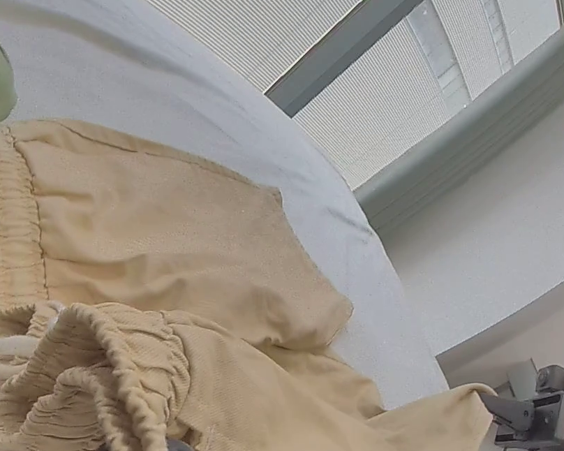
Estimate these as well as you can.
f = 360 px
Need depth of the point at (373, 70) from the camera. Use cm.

approximately 156.8 centimeters

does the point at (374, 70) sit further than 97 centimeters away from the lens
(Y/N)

Y

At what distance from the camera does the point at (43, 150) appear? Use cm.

approximately 19.7 centimeters

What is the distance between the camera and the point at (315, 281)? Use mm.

approximately 506 millimeters

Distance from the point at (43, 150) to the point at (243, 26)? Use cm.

approximately 131.0 centimeters

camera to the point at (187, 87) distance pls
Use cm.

approximately 61.8 centimeters

